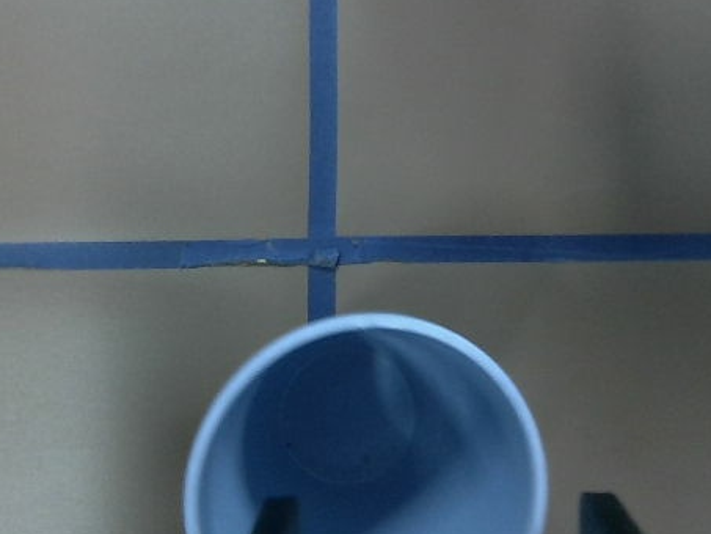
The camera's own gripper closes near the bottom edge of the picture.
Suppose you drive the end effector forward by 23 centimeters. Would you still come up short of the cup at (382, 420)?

No.

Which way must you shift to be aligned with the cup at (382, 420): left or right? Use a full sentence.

To center on the cup at (382, 420), the arm must translate left.

